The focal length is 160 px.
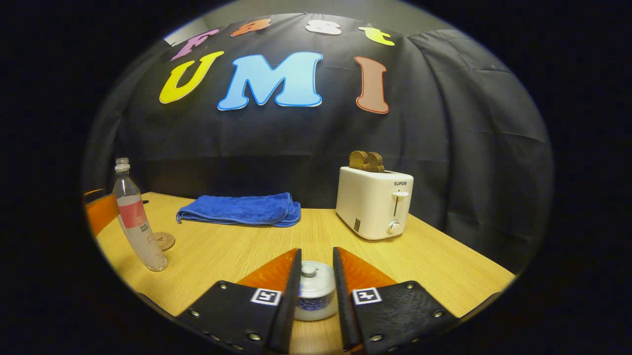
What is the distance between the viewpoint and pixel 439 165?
0.475 metres

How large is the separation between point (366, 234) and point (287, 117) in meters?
0.434

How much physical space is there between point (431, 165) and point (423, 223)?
0.883 ft

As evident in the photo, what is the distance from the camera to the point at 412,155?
0.536 meters

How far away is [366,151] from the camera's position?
52.3cm

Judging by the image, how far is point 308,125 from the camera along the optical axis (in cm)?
47.0

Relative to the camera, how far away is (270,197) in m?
0.498

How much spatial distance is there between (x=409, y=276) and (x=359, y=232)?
163 millimetres

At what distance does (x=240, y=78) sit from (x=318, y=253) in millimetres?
640

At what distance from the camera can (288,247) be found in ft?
0.940

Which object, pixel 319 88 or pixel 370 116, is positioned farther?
pixel 370 116

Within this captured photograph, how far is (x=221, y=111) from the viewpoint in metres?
0.410

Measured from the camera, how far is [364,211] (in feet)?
1.026

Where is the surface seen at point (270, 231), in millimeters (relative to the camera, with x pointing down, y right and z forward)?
(138, -111, 349)

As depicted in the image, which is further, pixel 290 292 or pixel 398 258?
pixel 398 258

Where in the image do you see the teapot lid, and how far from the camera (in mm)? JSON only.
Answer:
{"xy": [312, 278], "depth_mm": 111}

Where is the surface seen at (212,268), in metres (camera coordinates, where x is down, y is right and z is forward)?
(0.163, -0.171, 0.176)

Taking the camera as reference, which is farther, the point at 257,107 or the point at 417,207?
the point at 417,207
